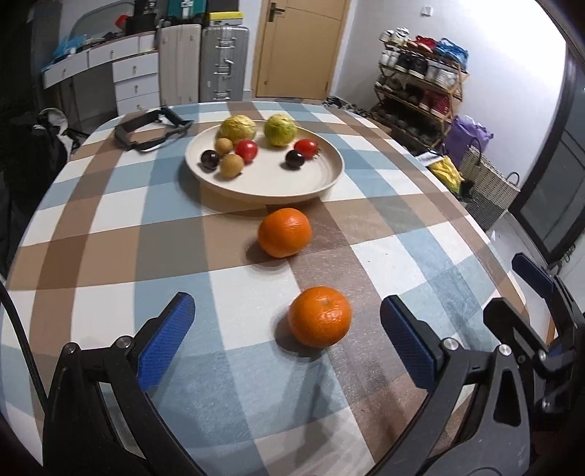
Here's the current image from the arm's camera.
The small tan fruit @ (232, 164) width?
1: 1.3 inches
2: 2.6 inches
1: 1.3 inches
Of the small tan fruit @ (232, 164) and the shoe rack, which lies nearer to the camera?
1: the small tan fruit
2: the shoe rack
1: the small tan fruit
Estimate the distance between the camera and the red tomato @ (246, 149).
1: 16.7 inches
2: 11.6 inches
2: 11.6 inches
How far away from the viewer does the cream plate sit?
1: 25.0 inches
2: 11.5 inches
2: 11.5 inches
